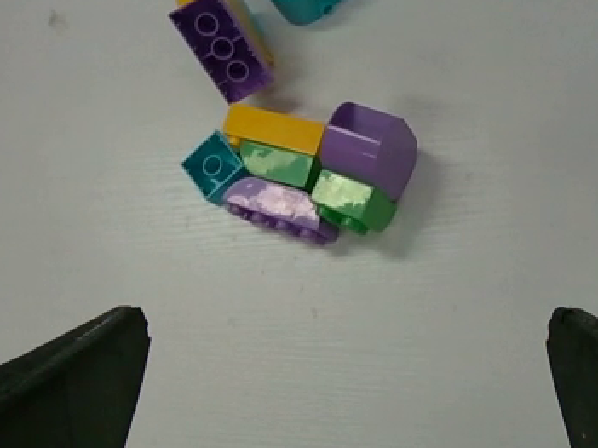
If the picture were mirrored top-to-bottom, would the purple brick at x=207, y=24 then sit nearer the top edge than the small green brick at x=355, y=205? Answer: no
With y measured upward from the image's bottom edge, is the y of the purple brick at x=207, y=24 less than the y of the small green brick at x=355, y=205? Answer: no
If one person said the small green brick at x=355, y=205 is left of the purple brick at x=207, y=24 and another said the purple brick at x=207, y=24 is left of the small green brick at x=355, y=205, which claim would be wrong, the first claim or the second claim? Answer: the first claim
In this photo, which way should my eyes move to go from the purple brick at x=207, y=24 to the small green brick at x=355, y=205, left or right? Answer: right
